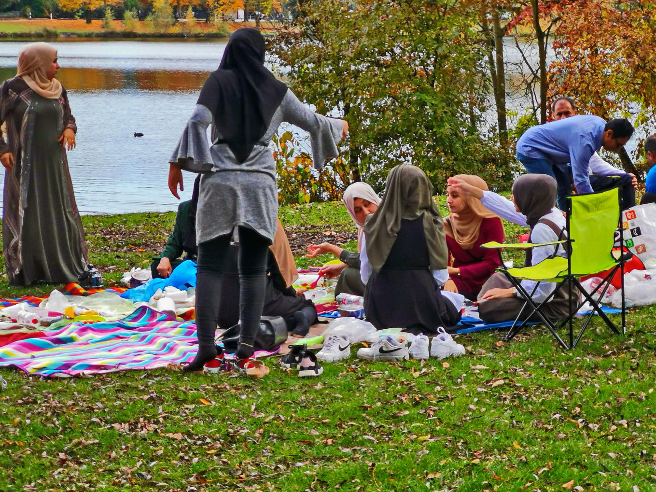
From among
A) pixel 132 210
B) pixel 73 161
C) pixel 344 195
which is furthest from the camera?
pixel 73 161

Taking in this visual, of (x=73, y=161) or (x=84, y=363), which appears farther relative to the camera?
(x=73, y=161)

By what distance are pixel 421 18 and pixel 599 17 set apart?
13.1 ft

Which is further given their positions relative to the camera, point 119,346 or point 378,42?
point 378,42

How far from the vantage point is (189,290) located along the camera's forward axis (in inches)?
582

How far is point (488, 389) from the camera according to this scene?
977cm

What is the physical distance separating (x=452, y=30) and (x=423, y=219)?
48.3ft

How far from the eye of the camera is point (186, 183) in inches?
1693

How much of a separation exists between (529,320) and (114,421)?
176 inches

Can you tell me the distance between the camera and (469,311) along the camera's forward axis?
13194 millimetres

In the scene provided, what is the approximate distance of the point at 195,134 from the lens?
941 cm

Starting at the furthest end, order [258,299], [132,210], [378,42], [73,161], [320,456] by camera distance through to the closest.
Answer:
1. [73,161]
2. [132,210]
3. [378,42]
4. [258,299]
5. [320,456]

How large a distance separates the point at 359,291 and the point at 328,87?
12.8 m

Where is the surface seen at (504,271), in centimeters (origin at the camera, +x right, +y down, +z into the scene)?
(118, 17, 1143)

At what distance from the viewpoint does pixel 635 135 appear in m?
36.4

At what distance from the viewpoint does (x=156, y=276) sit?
608 inches

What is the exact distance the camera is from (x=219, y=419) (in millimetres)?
8907

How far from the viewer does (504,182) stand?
95.1ft

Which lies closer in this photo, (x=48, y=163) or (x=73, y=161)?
(x=48, y=163)

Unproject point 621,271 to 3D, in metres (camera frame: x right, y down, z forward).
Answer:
(2.01, 0.18, 11.74)

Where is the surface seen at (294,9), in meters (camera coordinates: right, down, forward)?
(-0.62, -4.36, 31.53)

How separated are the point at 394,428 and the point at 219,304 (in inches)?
149

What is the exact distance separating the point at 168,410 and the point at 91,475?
146cm
